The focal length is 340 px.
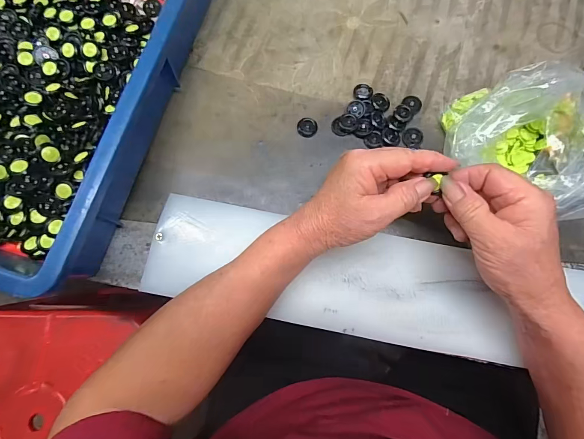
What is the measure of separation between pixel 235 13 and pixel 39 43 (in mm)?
194

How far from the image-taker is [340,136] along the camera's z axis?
1.116 ft

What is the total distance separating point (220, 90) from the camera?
1.156 ft

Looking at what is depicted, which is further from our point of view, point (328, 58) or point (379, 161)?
point (328, 58)

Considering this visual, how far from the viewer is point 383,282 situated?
0.997 feet

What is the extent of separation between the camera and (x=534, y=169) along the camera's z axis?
1.075ft

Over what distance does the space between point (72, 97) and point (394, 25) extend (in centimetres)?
33.8

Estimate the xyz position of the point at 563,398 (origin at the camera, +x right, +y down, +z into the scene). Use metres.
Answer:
(0.194, 0.128, 0.240)

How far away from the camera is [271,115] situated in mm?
347

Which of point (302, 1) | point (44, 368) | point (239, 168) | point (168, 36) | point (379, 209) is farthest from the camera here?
point (44, 368)

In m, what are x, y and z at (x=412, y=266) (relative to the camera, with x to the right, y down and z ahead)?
(0.110, 0.042, 0.306)

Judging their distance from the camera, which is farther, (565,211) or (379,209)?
(565,211)

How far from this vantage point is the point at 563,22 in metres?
0.368

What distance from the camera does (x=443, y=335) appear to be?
292mm

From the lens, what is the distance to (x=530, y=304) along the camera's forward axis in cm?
22.7

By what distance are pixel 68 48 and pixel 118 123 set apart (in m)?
0.134

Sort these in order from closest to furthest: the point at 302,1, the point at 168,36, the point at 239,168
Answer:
the point at 168,36 < the point at 239,168 < the point at 302,1

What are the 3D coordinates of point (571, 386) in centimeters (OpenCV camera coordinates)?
(19.2, 11.4, 23.1)

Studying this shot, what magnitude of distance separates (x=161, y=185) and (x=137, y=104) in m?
0.084

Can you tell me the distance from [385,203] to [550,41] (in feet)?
1.016

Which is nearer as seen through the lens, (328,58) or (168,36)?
(168,36)

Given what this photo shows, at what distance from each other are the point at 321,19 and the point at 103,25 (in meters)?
0.224

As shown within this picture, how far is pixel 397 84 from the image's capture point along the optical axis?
13.96 inches
